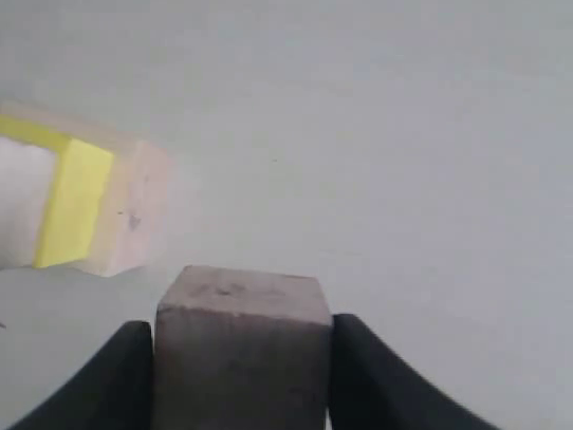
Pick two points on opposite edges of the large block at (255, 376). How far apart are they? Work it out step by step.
Physical size ≈ 3.5 cm
Edges: (155, 370), (327, 382)
Size in pixels = √((327 − 155)² + (382 − 370)²) = 172 px
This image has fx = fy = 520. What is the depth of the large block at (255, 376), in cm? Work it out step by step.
Distance from the camera = focal length × physical size ÷ size in pixels = 520 × 3.5 ÷ 172 = 10.6 cm
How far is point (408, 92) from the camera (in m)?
0.34
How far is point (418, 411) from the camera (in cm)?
7.5
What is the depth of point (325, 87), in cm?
34.6
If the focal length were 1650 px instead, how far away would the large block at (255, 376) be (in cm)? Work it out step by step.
Distance from the camera = focal length × physical size ÷ size in pixels = 1650 × 3.5 ÷ 172 = 33.6 cm
